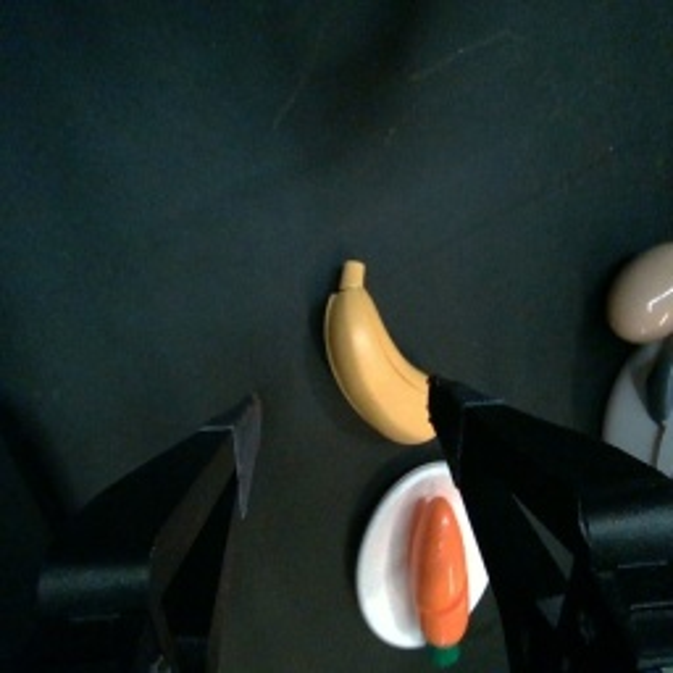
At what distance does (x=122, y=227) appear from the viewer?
199 mm

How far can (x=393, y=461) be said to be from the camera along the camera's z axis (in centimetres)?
24.7

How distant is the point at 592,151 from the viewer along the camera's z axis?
241mm

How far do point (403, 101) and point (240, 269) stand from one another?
0.107m

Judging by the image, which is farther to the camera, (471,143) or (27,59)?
(471,143)

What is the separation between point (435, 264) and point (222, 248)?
11.5 cm

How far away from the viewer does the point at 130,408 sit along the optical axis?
8.41 inches

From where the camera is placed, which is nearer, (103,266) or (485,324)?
(103,266)

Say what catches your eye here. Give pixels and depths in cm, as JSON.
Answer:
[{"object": "banana", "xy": [377, 356], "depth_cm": 21.0}]

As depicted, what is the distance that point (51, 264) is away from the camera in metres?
0.196

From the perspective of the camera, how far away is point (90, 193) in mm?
194

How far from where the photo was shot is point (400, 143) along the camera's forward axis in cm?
21.7

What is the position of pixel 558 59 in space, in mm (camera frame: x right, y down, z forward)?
(124, -118, 228)

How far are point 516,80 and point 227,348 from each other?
0.192 meters

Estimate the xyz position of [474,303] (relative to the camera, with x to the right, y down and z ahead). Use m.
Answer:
(0.079, -0.016, 0.239)

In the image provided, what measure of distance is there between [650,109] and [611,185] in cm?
4.0

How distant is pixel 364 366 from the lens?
0.209m

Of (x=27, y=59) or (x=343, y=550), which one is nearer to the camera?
(x=27, y=59)
